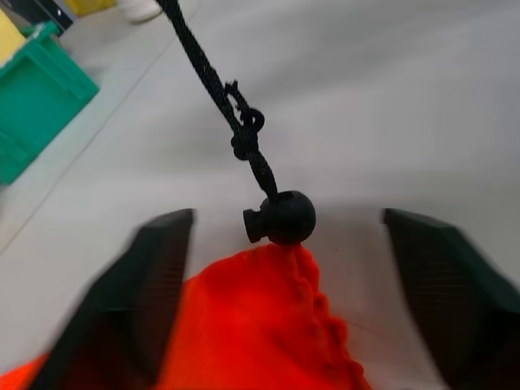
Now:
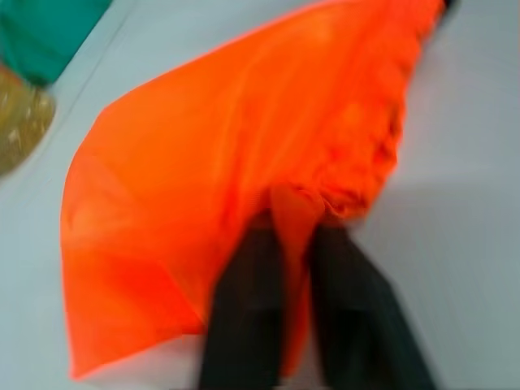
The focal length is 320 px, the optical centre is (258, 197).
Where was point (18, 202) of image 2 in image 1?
out of view
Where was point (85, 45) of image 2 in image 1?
[52, 155]
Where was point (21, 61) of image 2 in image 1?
out of view
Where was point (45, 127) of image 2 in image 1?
out of view
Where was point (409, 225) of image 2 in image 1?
out of view
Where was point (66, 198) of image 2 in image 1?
out of view
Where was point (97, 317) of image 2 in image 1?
out of view
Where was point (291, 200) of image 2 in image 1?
out of view
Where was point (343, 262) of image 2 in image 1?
on the gripper
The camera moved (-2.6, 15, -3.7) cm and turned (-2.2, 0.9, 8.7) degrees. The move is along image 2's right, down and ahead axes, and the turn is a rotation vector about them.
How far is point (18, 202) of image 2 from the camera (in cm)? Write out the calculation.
Match in image 1: out of view, so can't triangulate
Depth by eye: about 25.4 cm
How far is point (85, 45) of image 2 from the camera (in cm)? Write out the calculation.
Match in image 1: (52, 155)
Lens distortion: small
Without the rotation = (52, 155) rotated by (2.2, -0.9, -8.7) degrees = (39, 175)
Parallax in y = 175 - 45 = 130 px
Pixels from centre = 175 - 197 = -22 px
Depth = (focal length * move down - pixels from centre * move ahead) / parallax = (320 * 15 - (-22) * (-3.7)) / 130 = (4800 - 81.4) / 130 = 4718.6 / 130 = 36.3 cm
